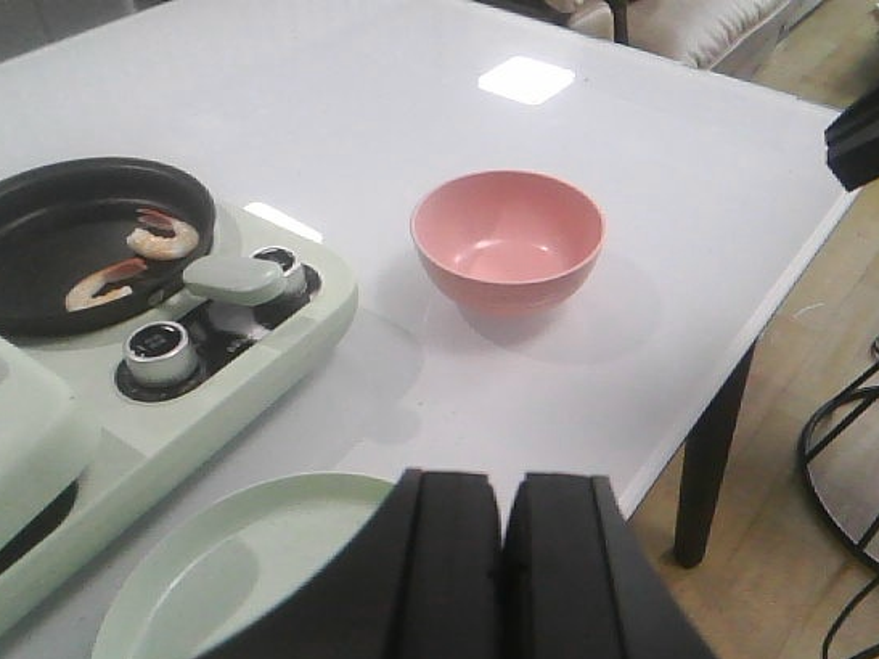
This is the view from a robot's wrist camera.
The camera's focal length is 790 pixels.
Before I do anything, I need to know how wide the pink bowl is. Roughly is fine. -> Approximately 129mm.
